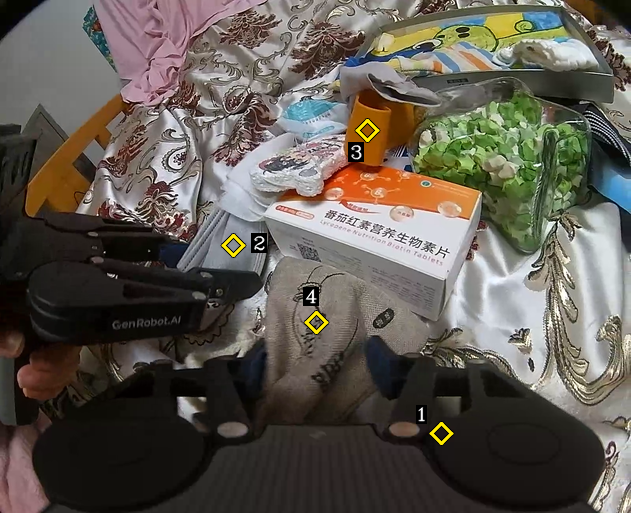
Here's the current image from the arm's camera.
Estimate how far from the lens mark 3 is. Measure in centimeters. 17.3 cm.
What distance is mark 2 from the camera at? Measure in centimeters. 19.9 cm.
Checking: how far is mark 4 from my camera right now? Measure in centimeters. 14.2 cm.
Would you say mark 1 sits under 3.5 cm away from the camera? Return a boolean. False
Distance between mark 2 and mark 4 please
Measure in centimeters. 9.3 cm.
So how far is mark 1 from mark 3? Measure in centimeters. 17.6 cm.
